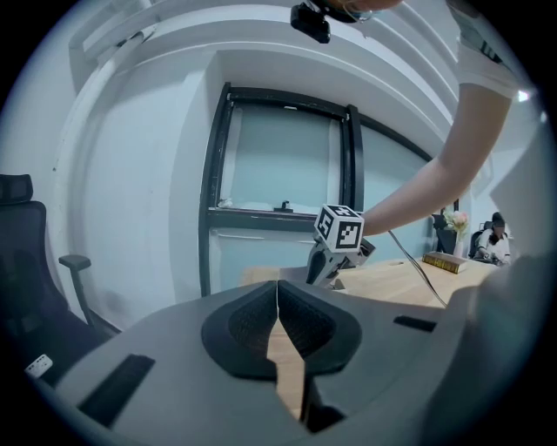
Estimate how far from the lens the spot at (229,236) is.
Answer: 28.9 in.
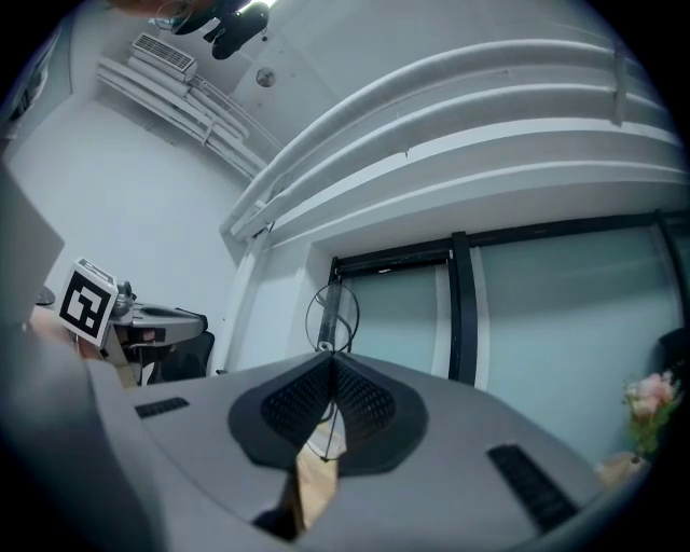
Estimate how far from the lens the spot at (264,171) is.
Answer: 34.3 in.
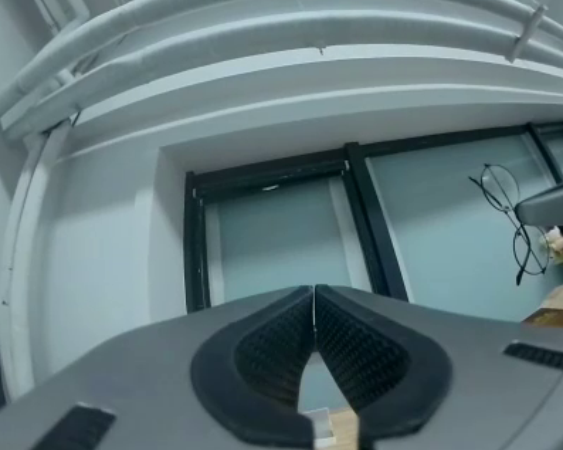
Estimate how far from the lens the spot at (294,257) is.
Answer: 41.6 in.
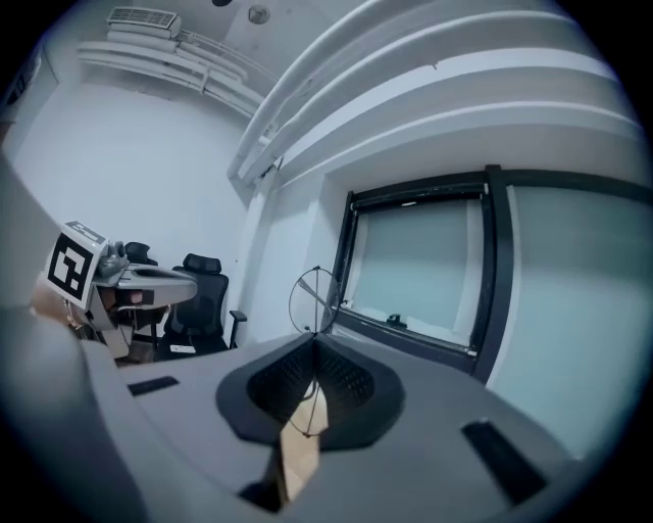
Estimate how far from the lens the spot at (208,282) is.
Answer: 47.2 in.
